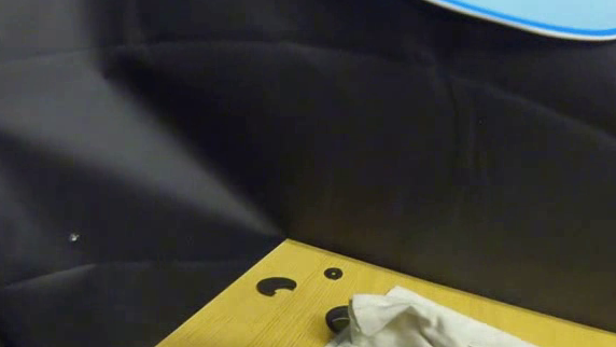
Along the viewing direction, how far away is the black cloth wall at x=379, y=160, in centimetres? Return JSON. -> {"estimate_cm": 34.8}
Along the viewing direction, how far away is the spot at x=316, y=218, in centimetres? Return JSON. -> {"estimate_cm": 42.8}
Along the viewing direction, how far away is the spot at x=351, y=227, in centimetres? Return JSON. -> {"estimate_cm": 41.3}
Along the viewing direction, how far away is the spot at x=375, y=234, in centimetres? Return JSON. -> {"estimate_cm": 40.2}
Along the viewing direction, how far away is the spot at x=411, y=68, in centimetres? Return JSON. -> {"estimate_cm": 28.8}
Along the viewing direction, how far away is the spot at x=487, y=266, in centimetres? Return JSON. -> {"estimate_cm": 34.9}
